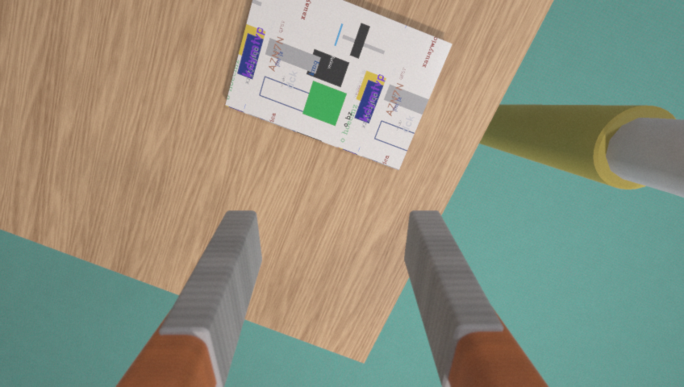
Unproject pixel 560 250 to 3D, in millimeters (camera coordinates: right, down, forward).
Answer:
(794, 206, 1200)

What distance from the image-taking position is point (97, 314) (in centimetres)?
134.7

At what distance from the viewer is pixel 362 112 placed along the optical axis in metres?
0.356

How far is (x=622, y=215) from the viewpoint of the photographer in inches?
45.58

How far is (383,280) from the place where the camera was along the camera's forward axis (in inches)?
16.74

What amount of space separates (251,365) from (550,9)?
167.2cm

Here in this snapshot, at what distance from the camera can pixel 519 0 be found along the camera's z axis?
0.336m

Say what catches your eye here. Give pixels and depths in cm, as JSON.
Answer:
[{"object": "book", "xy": [336, 75], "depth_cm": 34.7}]

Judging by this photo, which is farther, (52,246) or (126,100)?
(52,246)

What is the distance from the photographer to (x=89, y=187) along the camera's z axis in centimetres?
40.6

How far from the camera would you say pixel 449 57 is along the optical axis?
0.353 m

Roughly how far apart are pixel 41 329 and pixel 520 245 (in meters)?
1.942

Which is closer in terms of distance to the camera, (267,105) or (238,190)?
(267,105)

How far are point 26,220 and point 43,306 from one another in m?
1.303

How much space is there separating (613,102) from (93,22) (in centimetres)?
134.3

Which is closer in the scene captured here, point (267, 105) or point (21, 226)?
point (267, 105)

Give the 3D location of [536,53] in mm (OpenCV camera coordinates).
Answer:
(607, -436, 1032)

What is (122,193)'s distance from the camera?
1.335ft
